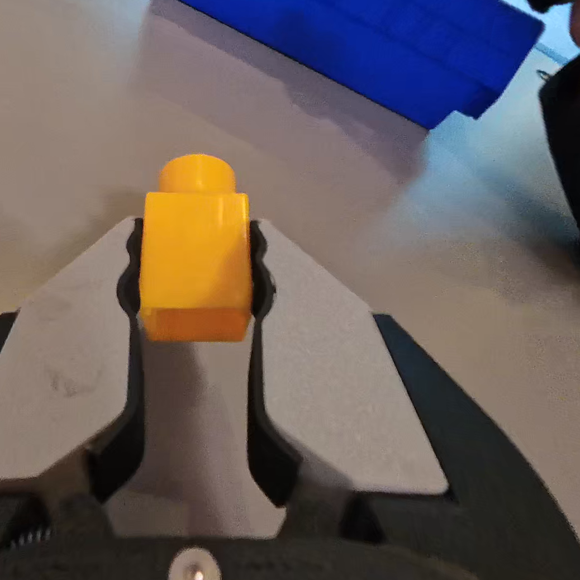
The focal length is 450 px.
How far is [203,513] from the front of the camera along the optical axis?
6.42 inches

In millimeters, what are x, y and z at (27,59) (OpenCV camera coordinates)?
(-158, -139, 236)

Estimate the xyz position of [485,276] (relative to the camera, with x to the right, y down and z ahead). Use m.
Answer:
(0.120, -0.011, 0.326)

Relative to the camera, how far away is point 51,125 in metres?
0.220

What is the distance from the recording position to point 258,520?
172 millimetres

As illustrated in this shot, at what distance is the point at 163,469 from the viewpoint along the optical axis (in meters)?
0.163

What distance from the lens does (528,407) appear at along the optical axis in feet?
0.903

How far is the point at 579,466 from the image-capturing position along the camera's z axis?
0.268 meters

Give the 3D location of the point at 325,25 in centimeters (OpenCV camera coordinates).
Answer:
(2.2, -19.8, 33.7)

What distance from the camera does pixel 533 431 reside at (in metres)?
0.267

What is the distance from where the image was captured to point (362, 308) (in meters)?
0.101

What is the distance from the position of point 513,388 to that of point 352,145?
18.8cm

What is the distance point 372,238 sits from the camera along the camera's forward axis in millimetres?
295
